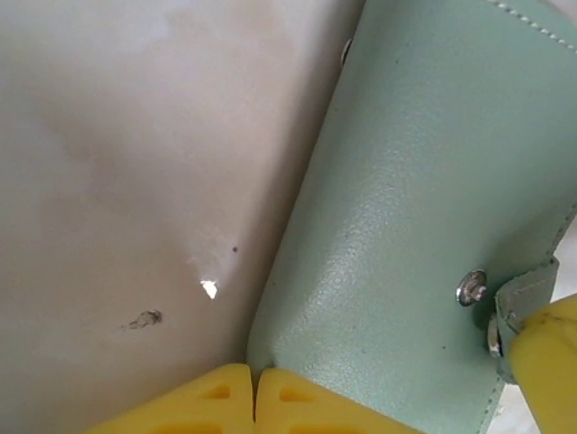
please estimate depth for the sage-green card holder located at (x=427, y=192) -> 9.1 cm
Less than 4 cm from the camera: is that where the spot at pixel (x=434, y=33) is? -> no
Find out if the spot at pixel (x=263, y=272) is farther than 6 cm from the camera -> yes
What is the Euclidean distance between the spot at pixel (x=368, y=232) and the sage-green card holder located at (x=427, y=192)? -> 1.3 cm
distance the spot at pixel (x=532, y=73) and the spot at pixel (x=208, y=390) -> 7.7 cm
Tell me whether the spot at pixel (x=470, y=314) is closer to the camera than the spot at pixel (x=208, y=390). -> no
In this picture, how far from the camera is the spot at pixel (x=440, y=210)? -> 9.5 cm
